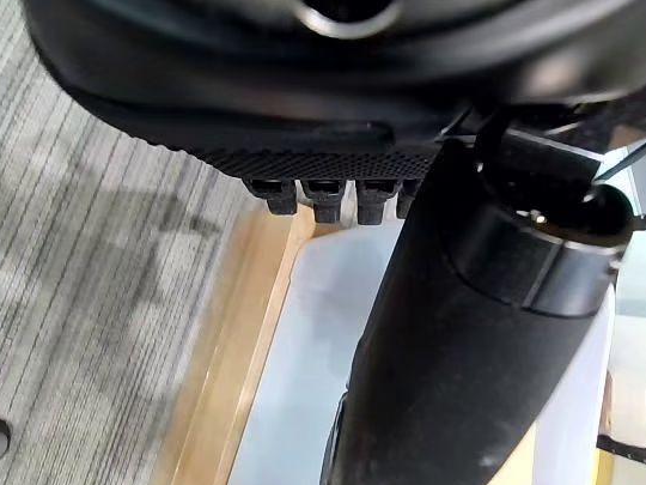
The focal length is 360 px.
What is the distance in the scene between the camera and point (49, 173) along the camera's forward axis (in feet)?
1.595

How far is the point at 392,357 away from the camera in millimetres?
77

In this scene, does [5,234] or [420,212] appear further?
[5,234]

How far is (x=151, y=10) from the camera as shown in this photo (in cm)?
4.5

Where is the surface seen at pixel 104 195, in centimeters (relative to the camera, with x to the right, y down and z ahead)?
(-28.8, -6.2, 51.3)

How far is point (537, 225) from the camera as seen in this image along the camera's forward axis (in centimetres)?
5.7

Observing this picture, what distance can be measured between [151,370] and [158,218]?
21.5cm

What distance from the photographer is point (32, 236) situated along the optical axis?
0.477m

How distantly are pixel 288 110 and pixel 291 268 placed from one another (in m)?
0.465

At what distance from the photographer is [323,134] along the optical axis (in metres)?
0.062

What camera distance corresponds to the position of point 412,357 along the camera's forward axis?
74 millimetres

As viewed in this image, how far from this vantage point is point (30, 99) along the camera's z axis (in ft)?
1.566

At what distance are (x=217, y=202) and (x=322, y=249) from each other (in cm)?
21.0

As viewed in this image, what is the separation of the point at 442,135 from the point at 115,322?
55.7cm

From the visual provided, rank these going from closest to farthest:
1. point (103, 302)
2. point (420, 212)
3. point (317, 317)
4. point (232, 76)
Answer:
point (232, 76) < point (420, 212) < point (317, 317) < point (103, 302)

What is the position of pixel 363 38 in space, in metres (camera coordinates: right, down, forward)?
(0.005, -0.026, 0.046)

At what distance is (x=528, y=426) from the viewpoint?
7.4 centimetres

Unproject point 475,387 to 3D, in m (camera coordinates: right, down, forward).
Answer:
(0.030, 0.029, 0.070)

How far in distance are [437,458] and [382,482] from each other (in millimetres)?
16

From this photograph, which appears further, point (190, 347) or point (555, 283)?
point (190, 347)

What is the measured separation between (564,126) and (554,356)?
4.1 centimetres

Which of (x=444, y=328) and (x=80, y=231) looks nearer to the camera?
(x=444, y=328)

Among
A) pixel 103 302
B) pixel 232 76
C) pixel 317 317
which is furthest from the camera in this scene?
pixel 103 302
